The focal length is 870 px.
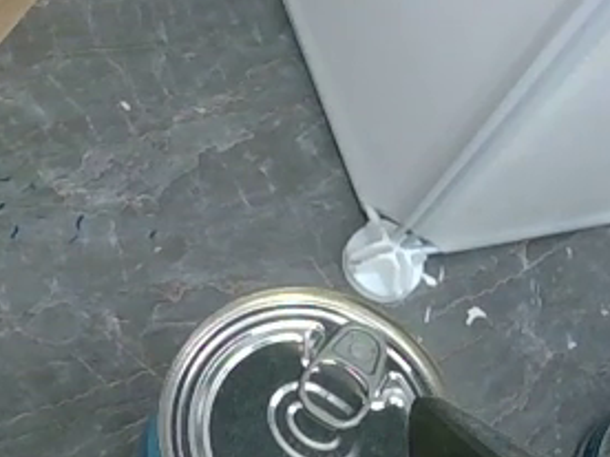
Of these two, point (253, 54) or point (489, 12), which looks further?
point (253, 54)

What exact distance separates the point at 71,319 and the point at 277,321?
0.419 feet

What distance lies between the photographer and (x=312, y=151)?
417 mm

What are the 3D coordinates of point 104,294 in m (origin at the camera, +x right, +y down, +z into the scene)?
(-0.083, 0.027, 0.350)

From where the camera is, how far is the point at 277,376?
0.241 meters

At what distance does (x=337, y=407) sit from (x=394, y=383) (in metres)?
0.019

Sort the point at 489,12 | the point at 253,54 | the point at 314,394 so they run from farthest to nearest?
the point at 253,54 > the point at 489,12 > the point at 314,394

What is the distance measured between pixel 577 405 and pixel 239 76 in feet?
0.707

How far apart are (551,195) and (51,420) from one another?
0.223 m

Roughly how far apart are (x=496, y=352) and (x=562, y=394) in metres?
0.034

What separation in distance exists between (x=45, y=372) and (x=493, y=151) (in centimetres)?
18.6

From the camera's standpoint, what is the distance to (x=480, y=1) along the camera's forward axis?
305 mm

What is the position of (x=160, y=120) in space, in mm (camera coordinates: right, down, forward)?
(-68, -50, 400)

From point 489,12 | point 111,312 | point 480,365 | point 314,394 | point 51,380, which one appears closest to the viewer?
point 314,394

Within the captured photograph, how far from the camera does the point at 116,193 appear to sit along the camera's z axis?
375 mm

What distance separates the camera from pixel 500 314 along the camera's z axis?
40.3 centimetres

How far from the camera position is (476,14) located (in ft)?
1.008

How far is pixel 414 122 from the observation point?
353mm

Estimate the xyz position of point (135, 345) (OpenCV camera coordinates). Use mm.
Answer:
(-69, 48, 344)

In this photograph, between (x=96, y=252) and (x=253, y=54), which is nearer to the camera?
(x=96, y=252)

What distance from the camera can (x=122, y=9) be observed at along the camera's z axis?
0.425m

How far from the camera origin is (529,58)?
287 mm

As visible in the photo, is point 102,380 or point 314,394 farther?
point 102,380
